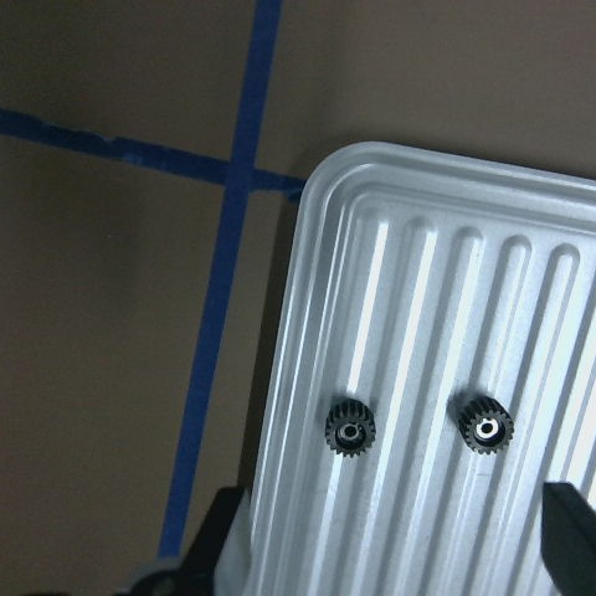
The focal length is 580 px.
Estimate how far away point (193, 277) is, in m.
0.242
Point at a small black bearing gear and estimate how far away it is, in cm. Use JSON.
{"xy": [349, 422], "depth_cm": 24.4}
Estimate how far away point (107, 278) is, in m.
0.243
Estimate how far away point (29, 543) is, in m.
0.271
